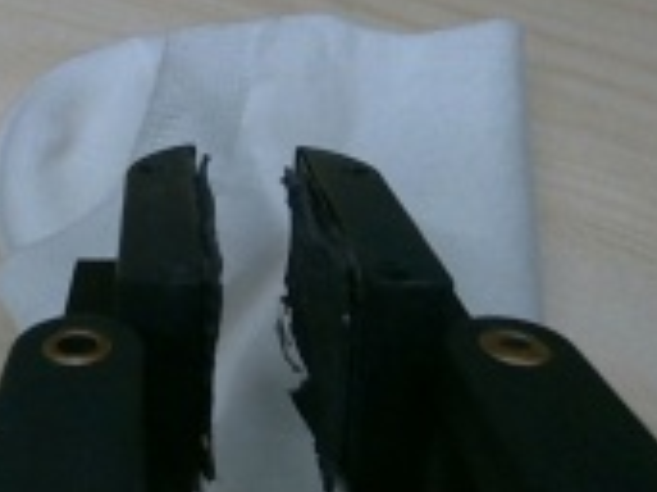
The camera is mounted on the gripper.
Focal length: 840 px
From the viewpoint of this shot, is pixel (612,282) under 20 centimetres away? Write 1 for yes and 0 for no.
1
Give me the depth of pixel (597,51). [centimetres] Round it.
18
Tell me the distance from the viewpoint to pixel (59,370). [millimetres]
64
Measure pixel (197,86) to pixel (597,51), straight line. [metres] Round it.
0.09
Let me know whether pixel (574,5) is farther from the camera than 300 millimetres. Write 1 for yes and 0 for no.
0
